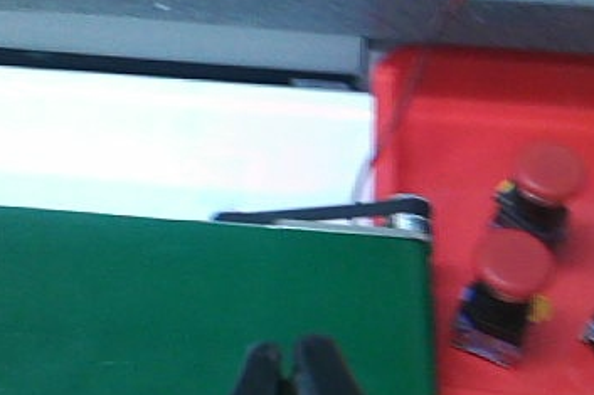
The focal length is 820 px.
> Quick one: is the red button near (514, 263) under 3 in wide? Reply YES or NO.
YES
